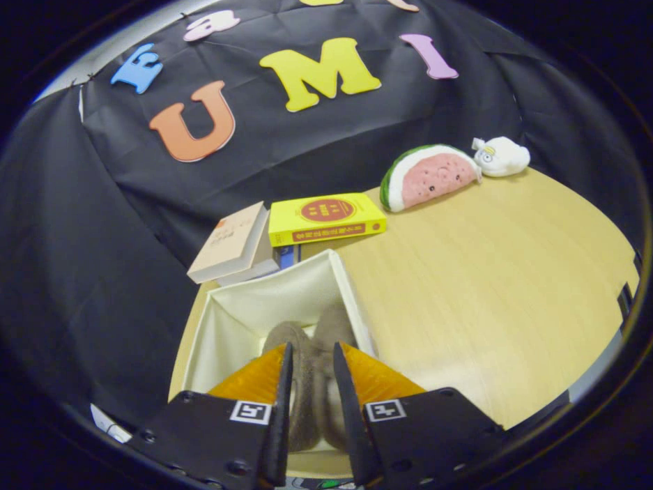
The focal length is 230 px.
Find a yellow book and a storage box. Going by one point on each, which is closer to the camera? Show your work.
Yellow book: at (335, 216), depth ~ 50.9 cm
Storage box: at (264, 301), depth ~ 29.9 cm
Compare the depths: 29.9 < 50.9
Closer: storage box
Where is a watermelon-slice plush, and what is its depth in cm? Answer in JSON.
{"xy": [434, 169], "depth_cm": 48.0}
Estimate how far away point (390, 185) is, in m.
0.528
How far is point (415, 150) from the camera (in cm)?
51.0
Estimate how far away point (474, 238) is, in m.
0.386
